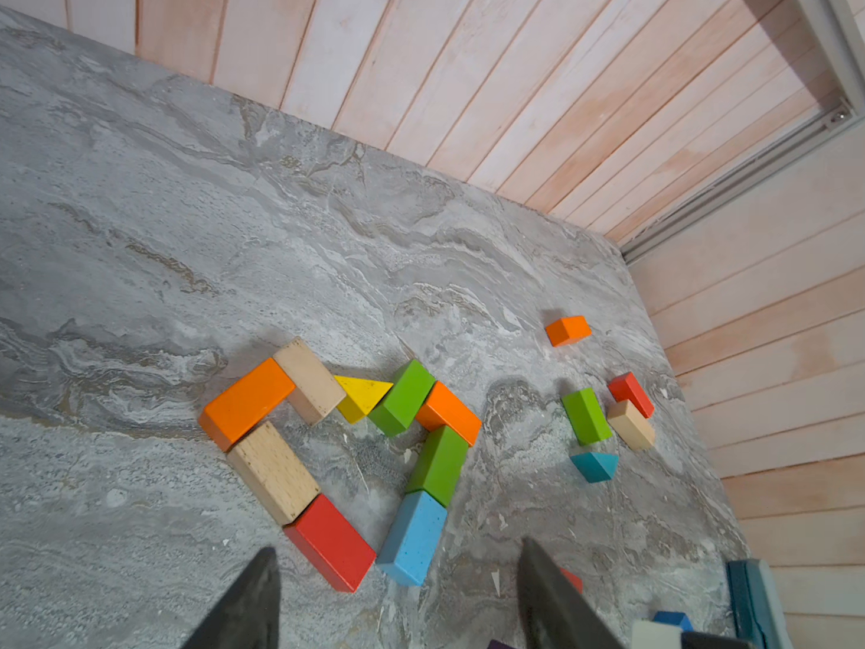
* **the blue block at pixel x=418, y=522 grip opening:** 4 centimeters
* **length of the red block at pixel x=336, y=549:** 6 centimeters
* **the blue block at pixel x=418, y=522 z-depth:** 30 centimeters
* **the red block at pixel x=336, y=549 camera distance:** 27 centimeters
